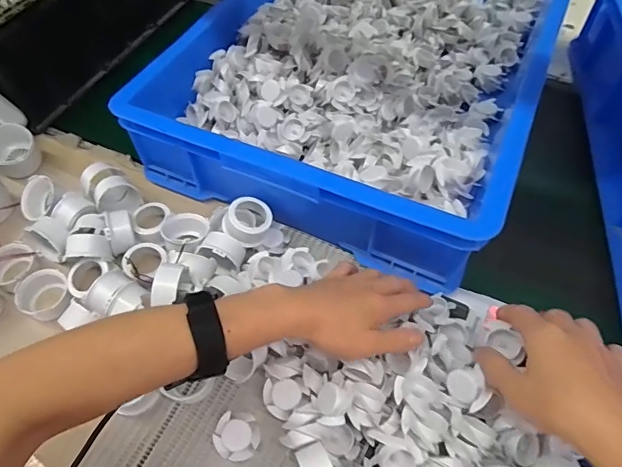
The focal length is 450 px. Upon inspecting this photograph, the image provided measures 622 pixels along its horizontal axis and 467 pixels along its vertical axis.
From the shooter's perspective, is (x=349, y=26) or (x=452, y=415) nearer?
(x=452, y=415)

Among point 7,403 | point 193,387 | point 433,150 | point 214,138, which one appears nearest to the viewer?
point 7,403

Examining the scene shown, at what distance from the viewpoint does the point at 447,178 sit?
0.443m

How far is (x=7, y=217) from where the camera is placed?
1.743ft

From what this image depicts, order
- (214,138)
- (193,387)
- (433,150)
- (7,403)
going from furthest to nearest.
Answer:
(214,138), (433,150), (193,387), (7,403)

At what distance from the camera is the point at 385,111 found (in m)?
0.584

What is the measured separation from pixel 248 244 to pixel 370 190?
0.468 feet

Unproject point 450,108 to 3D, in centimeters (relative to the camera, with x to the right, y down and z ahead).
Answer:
(18.0, -16.3, 61.0)

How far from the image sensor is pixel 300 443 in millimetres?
367

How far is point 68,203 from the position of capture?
0.490m

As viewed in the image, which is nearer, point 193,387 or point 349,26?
point 193,387

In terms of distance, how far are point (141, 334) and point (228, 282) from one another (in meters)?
0.171

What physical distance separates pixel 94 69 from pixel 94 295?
16.57 inches

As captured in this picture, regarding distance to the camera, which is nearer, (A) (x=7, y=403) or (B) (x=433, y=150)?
(A) (x=7, y=403)

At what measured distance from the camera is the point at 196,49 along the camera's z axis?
566 millimetres

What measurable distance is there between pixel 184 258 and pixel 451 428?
0.287 metres

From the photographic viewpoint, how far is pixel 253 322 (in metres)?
0.326

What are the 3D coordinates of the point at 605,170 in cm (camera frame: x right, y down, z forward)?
(33.5, -7.3, 55.3)

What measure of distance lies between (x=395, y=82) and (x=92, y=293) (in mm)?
448

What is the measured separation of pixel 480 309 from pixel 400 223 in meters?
0.131

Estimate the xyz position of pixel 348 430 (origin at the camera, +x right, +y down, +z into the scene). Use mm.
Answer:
(33, 175, 403)

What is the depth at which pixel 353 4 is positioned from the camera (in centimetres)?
66.6

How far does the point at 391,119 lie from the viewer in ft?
1.942
